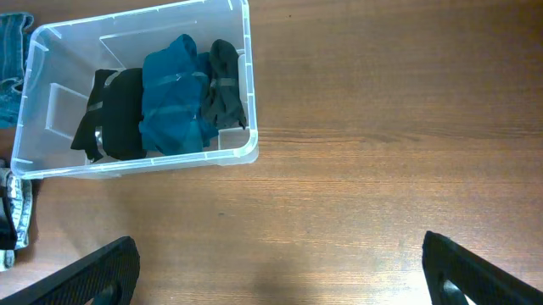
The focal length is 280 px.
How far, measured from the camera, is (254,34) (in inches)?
23.40

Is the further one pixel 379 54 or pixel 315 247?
pixel 379 54

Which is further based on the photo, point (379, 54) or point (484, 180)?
point (379, 54)

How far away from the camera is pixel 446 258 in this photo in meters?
0.080

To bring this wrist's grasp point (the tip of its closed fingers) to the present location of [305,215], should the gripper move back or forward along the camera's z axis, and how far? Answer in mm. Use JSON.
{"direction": "forward", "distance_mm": 387}

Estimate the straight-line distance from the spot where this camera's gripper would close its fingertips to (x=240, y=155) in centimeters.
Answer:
29.4

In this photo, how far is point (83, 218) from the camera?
532 millimetres

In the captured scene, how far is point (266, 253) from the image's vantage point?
1.554 feet

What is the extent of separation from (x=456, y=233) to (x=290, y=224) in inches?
10.67

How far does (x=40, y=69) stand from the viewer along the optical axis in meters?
0.481

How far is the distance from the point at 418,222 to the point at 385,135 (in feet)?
0.524

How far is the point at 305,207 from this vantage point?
486mm

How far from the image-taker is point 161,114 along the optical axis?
494mm

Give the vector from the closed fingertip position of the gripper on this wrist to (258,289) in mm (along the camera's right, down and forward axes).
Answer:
(-18, 197, 366)

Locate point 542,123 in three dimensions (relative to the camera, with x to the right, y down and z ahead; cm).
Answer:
(47.6, -4.9, 47.5)

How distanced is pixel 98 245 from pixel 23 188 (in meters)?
0.204

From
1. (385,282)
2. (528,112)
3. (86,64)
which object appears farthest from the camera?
(86,64)

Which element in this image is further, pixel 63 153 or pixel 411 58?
pixel 411 58

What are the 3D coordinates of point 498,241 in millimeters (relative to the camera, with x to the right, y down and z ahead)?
(368, 145, 437)

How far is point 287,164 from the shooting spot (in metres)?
0.509

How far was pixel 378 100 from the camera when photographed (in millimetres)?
521

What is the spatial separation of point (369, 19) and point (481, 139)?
31.6 cm

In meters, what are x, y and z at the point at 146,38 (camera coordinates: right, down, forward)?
(-0.234, -0.216, 0.522)

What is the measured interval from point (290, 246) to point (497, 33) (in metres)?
0.565

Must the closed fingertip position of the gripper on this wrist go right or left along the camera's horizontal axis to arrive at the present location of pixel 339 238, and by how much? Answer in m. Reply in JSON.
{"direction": "right", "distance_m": 0.120}

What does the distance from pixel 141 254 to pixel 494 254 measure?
596mm

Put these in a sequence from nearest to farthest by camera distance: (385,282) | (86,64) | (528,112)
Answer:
(385,282) → (528,112) → (86,64)
